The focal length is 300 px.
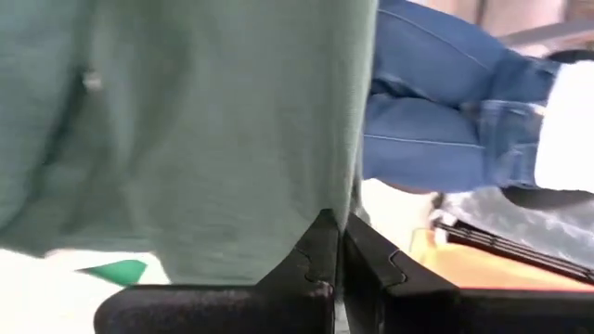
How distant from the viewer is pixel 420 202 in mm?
1787

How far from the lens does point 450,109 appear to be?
26.71 inches

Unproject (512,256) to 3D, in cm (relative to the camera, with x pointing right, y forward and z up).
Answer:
(111.9, 156.0, -45.3)

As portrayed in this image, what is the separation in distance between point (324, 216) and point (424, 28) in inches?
25.68

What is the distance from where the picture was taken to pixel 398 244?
1.721 metres

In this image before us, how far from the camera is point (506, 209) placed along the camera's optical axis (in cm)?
156.8

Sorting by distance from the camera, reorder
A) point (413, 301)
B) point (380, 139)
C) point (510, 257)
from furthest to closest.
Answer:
point (510, 257) → point (380, 139) → point (413, 301)

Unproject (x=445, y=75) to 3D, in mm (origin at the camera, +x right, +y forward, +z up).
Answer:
(322, 657, 208)

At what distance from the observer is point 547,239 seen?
56.03 inches

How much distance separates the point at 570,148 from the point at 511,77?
19.8 centimetres

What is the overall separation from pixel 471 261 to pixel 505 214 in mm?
318

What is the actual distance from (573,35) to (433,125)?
1617 mm

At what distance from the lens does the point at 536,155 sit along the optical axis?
67.3 cm

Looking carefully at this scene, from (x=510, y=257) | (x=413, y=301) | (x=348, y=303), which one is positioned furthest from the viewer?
(x=510, y=257)

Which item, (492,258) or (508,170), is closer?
(508,170)

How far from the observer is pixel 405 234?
5.715 ft

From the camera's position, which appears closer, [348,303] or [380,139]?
[348,303]

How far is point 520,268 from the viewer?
153.3cm

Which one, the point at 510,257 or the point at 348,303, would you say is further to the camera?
the point at 510,257

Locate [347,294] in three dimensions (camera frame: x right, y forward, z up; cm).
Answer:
(1.3, 8.4, -3.5)

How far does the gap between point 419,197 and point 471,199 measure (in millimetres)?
282

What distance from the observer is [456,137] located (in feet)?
2.170

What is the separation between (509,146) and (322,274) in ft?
2.597
